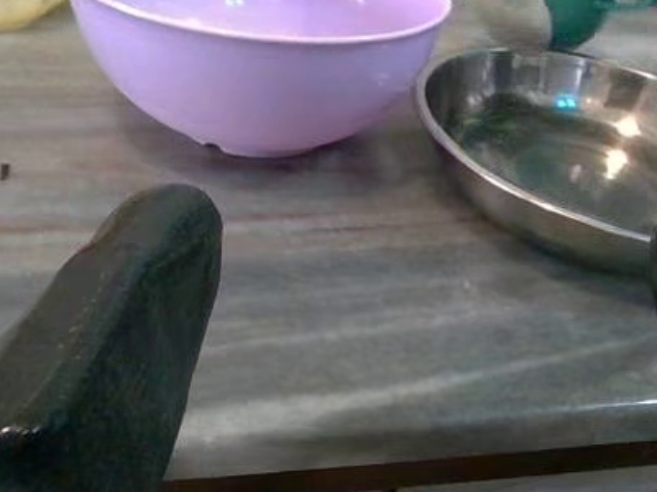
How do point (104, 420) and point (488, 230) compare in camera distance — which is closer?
point (104, 420)

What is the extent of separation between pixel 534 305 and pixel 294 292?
7.7 cm

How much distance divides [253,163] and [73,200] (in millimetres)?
65

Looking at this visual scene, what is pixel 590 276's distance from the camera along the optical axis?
0.741 feet

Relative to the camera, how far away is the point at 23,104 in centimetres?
27.6

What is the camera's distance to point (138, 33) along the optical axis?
205mm

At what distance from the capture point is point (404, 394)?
0.595 ft

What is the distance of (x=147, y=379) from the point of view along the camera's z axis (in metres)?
0.076

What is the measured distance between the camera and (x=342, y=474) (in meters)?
0.183

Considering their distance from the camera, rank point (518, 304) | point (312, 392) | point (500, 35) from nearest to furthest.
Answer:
point (312, 392) < point (518, 304) < point (500, 35)

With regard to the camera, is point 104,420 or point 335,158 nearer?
point 104,420

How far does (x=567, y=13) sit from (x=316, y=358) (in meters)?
0.233

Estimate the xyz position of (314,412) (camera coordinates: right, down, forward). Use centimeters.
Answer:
(-0.3, 4.2, 17.5)

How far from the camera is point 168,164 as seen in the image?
0.252 metres

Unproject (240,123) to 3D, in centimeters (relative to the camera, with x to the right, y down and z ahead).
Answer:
(-2.9, -4.2, 22.6)

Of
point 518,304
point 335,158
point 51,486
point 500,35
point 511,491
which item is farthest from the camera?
point 511,491

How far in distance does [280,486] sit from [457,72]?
184 millimetres

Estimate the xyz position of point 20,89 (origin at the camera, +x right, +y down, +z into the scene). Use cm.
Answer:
(-12.7, -6.6, 28.5)

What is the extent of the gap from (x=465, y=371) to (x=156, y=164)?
0.136 m

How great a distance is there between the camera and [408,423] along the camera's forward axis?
0.179 m

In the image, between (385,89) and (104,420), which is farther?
(385,89)

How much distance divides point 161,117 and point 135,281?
0.175m

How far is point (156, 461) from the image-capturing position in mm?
81
